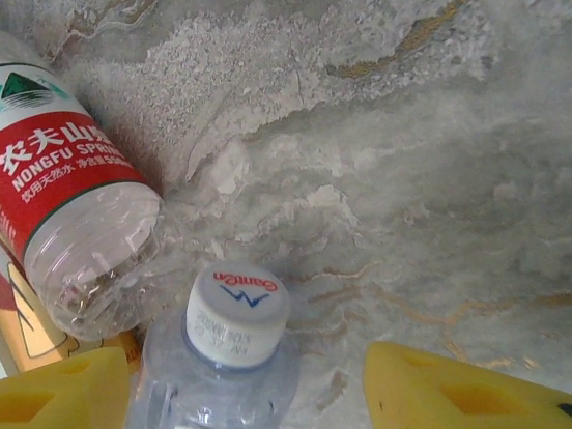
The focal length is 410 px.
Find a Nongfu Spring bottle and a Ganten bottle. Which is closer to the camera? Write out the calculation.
Nongfu Spring bottle: pixel (54, 180), depth ≈ 15.5 cm
Ganten bottle: pixel (235, 320), depth ≈ 11.6 cm
Depths: 11.6 < 15.5
Answer: Ganten bottle
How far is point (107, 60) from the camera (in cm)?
19.7
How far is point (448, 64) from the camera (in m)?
0.098
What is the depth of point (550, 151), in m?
0.089
